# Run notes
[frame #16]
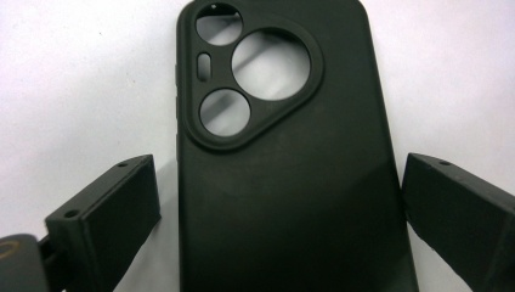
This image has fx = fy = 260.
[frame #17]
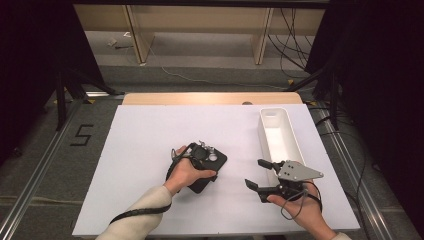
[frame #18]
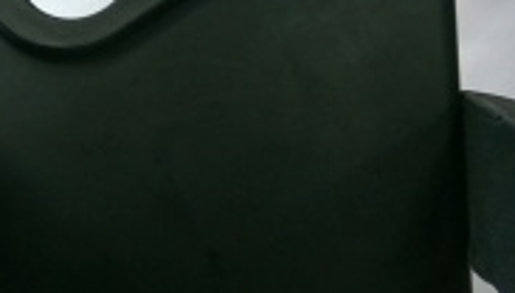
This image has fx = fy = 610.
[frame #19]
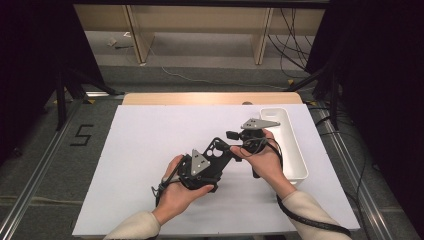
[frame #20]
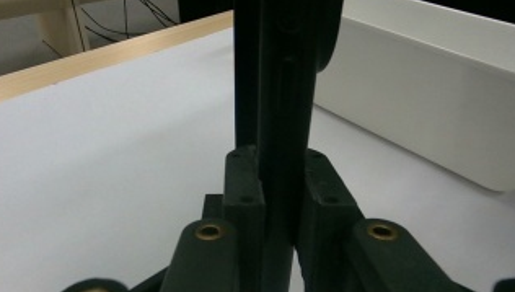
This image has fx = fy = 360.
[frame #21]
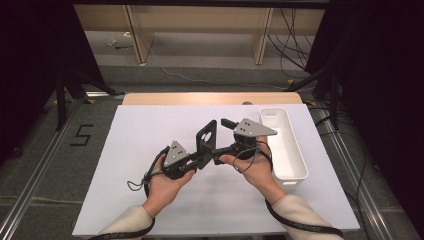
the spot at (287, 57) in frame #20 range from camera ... 7.1 cm
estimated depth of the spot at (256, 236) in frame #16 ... 9.1 cm
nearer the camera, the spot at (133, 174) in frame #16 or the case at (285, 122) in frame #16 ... the spot at (133, 174) in frame #16
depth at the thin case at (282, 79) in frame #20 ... 7.3 cm
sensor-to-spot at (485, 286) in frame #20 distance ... 21.8 cm
